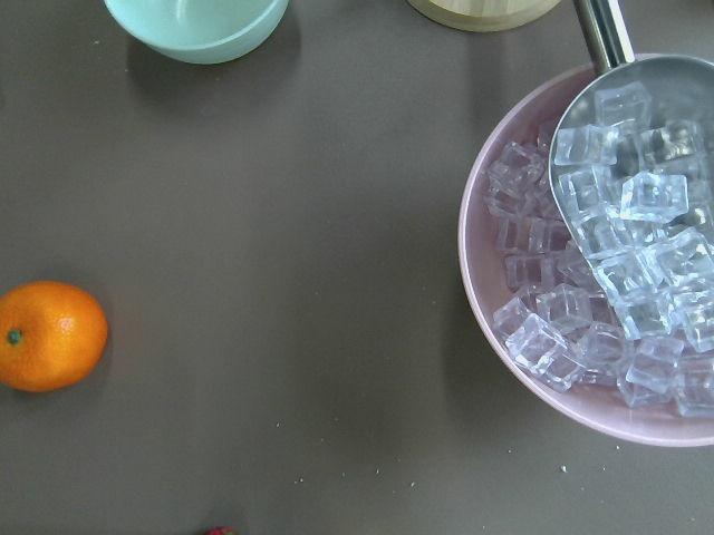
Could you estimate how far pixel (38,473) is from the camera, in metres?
0.360
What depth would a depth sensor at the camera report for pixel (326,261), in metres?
0.368
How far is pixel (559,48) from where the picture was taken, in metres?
0.380
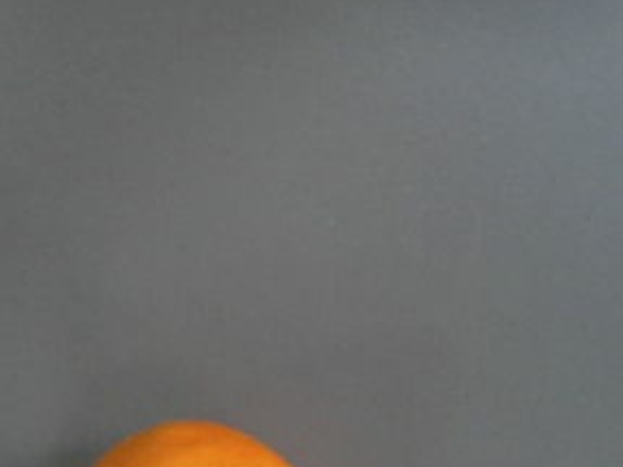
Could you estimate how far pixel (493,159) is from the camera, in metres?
0.284
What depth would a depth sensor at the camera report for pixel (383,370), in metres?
0.280
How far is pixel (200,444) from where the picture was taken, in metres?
0.241
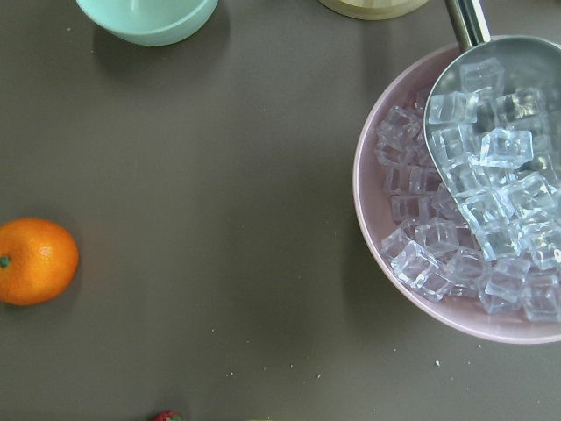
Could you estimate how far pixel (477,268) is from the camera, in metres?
0.282
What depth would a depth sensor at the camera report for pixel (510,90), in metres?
0.274
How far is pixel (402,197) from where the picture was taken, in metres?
0.332
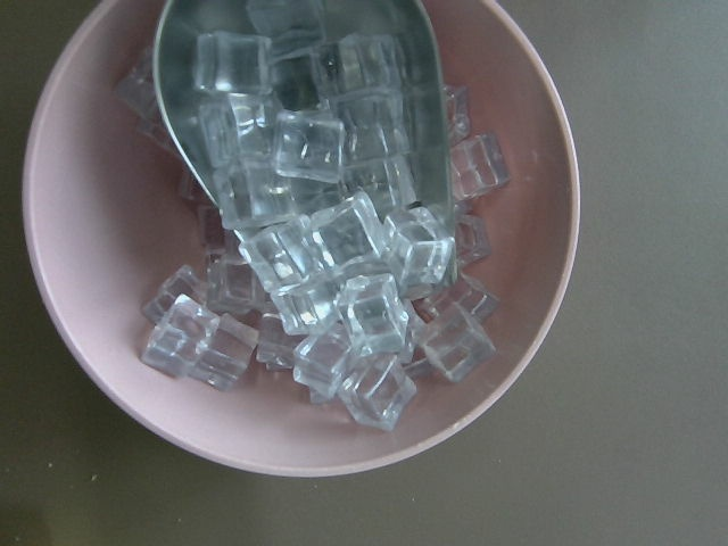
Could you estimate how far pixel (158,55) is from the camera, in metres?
0.175
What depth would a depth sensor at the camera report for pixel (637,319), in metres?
0.305
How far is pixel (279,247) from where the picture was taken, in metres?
0.201
